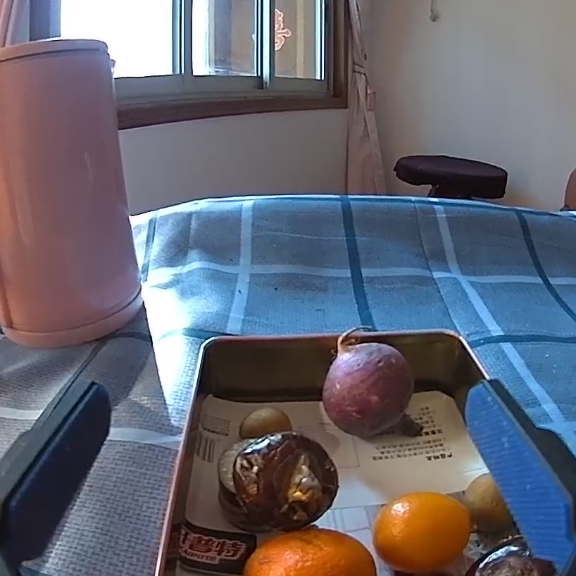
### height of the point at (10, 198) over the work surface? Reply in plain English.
Its height is 11.2 centimeters.

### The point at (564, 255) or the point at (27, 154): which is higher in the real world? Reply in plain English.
The point at (27, 154) is higher.

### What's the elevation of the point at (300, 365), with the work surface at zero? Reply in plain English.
It's 2.3 centimeters up.

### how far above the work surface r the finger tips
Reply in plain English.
The drop is 9.3 centimeters.

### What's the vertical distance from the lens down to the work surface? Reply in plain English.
It's 17.7 centimeters up.

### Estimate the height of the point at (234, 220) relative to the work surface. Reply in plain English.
It's 4.1 centimeters up.

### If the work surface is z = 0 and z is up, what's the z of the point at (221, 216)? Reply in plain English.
It's 4.4 centimeters up.

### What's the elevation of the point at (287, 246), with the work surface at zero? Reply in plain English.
It's 2.3 centimeters up.

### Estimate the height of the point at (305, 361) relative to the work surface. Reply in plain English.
Its height is 2.6 centimeters.

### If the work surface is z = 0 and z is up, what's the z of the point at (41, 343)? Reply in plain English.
Its height is 0.0 centimeters.

